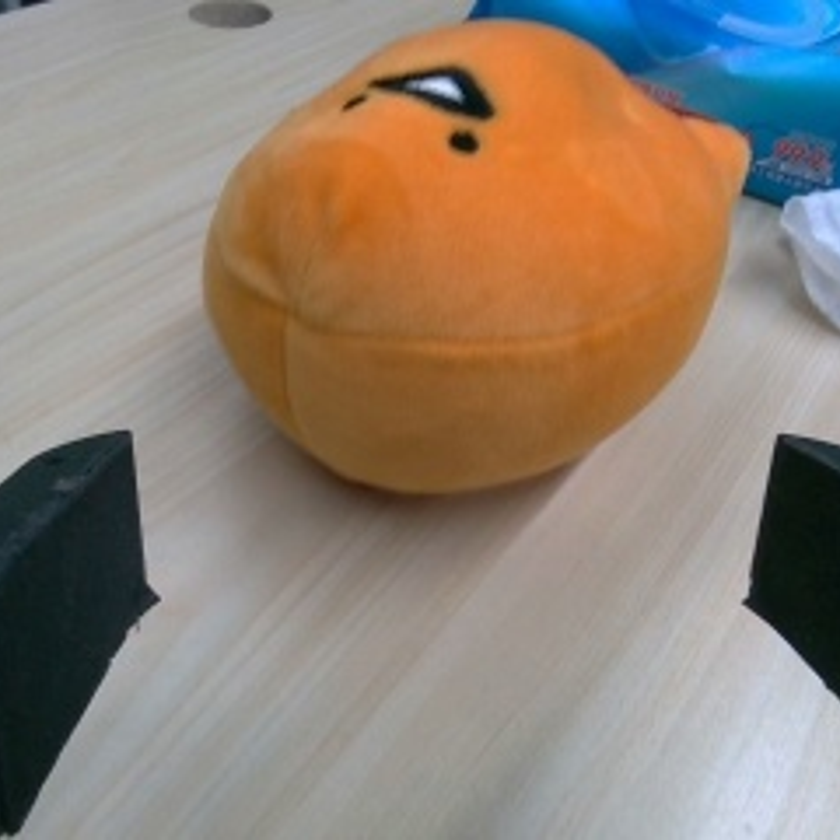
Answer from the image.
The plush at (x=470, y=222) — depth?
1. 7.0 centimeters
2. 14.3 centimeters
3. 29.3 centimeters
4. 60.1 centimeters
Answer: 2
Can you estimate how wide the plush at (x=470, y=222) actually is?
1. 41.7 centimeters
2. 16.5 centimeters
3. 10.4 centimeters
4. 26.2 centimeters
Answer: 3
